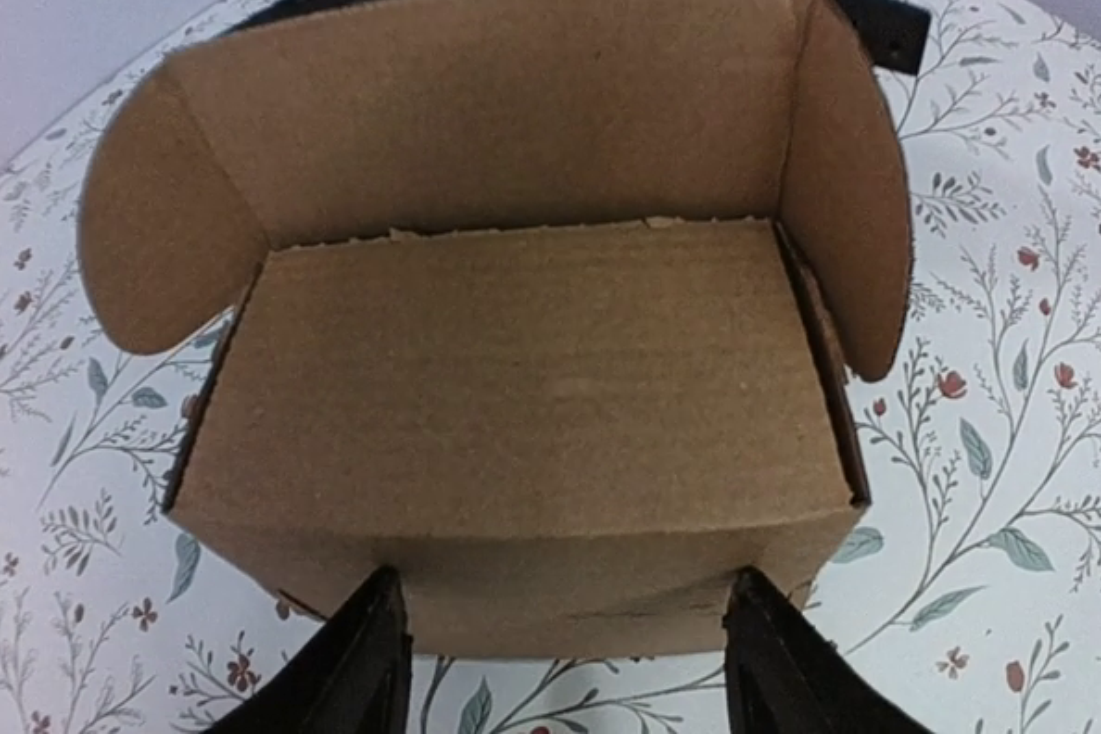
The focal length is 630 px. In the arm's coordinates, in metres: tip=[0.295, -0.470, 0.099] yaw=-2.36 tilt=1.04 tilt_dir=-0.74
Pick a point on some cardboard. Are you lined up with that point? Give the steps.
Cardboard: pixel (556, 247)
Where the gripper would land if it went straight down: (573, 612)
Error right in the image ≈ 0.000 m
Error up in the image ≈ 0.058 m
Image right, in the arm's axes = (cos(yaw), sin(yaw)) = (cos(-2.36), sin(-2.36)) = (-0.710, -0.704)
Image up, in the arm's axes = (-sin(yaw), cos(yaw)) = (0.704, -0.710)
Move = error right × image right + error up × image up = 0.000 × (-0.710, -0.704) + 0.058 × (0.704, -0.710) = (0.041, -0.041) m
Target = tip + move = (0.295, -0.470) + (0.041, -0.041) = (0.336, -0.511) m
Length of the move = √(0.041² + (-0.041)²) = 0.058 m
Lined up (within 0.02 m)? 0.058 ≥ 0.02, so no
